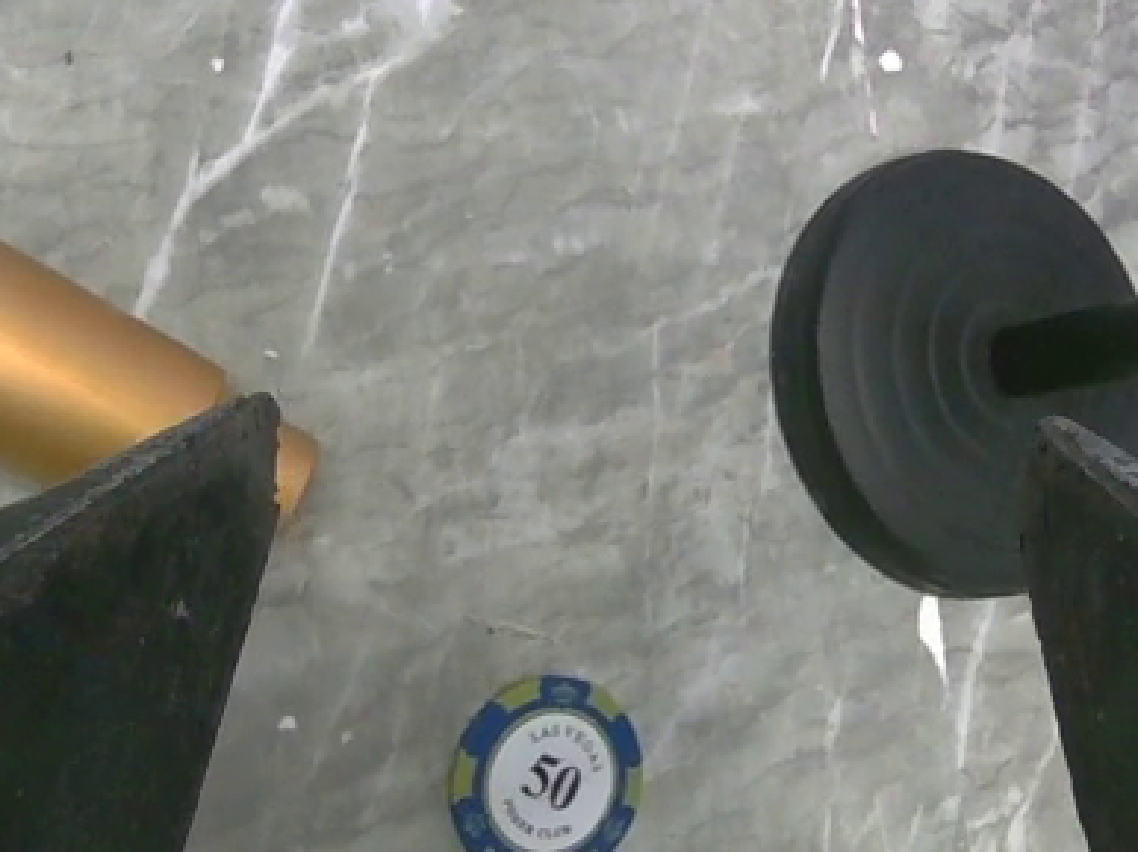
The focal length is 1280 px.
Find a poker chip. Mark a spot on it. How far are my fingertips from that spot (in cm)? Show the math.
Where the fingertips would meet: pixel (646, 431), depth ≈ 14.9 cm
Poker chip: pixel (549, 747), depth ≈ 25.1 cm
Forward = object depth − fingertip depth = 25.1 − 14.9 = 10.2 cm
Right of the fingertips ≈ -2.3 cm
Down from the fingertips ≈ 7.5 cm
Straight-line distance = √(forward² + right² + down²) = √(10.2² + (-2.3)² + 7.5²) = 12.9 cm
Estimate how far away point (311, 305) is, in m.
0.248
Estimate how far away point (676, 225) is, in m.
0.290
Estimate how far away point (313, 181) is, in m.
0.253
